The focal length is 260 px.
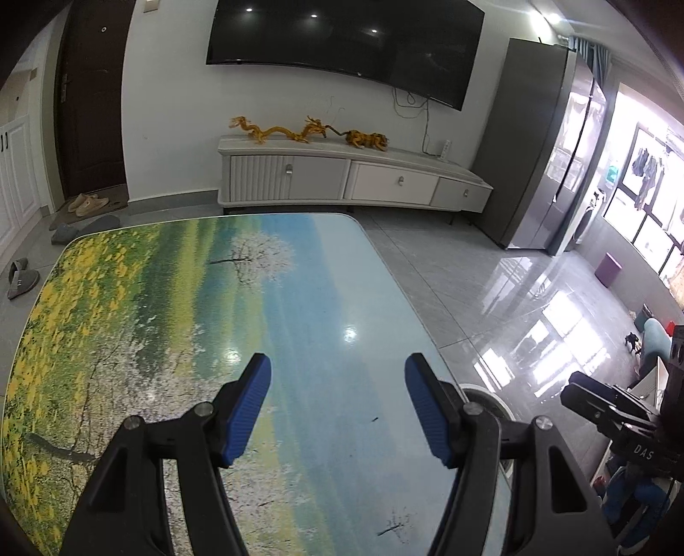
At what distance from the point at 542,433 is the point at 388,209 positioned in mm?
1811

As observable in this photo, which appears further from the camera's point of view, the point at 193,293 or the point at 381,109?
the point at 381,109

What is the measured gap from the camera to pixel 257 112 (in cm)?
109.6

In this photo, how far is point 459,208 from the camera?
66.02 inches

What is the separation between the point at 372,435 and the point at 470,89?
2.128m

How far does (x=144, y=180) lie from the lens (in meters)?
1.098

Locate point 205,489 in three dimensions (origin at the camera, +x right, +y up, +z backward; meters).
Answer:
(-0.032, -0.048, -0.043)

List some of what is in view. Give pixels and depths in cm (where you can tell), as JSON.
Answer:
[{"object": "low white TV cabinet", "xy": [342, 175], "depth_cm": 124.3}, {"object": "big TV", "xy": [342, 38]}, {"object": "table", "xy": [170, 308], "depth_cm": 26.2}, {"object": "dark fridge", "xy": [543, 141]}]

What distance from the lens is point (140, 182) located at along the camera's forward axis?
1.094 m

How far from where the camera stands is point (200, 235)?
370 mm

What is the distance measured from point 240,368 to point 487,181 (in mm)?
2146

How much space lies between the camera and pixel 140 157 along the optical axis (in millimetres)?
995

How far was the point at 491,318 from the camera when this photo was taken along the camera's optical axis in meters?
1.097

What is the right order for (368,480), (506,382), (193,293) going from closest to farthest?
(368,480) → (193,293) → (506,382)

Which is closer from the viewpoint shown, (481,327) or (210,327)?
(210,327)

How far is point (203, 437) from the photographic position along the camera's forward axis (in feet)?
0.200

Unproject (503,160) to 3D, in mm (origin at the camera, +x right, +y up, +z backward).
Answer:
(1240, 962, -1513)

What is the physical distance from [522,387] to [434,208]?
1.233m
